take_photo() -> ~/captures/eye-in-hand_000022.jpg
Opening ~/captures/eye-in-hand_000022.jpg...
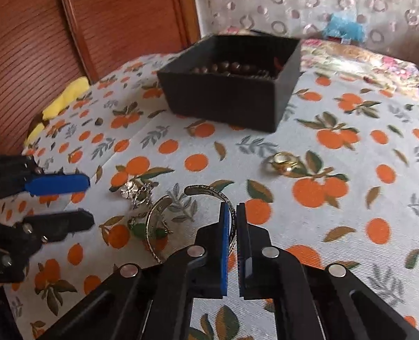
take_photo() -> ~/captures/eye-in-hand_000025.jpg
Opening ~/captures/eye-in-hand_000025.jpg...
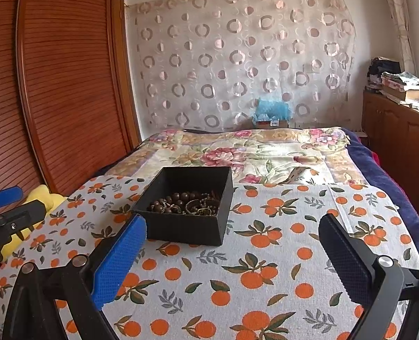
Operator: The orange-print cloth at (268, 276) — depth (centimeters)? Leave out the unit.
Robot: 22.4
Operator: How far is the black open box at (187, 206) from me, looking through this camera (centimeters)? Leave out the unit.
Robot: 33.7
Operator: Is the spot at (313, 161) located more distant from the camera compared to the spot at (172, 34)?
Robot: no
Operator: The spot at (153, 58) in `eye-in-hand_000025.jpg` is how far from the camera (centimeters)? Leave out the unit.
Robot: 201.1
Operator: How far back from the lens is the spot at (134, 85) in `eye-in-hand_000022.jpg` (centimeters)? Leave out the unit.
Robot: 33.1
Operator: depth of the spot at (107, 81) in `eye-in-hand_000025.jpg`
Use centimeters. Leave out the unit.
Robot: 117.1
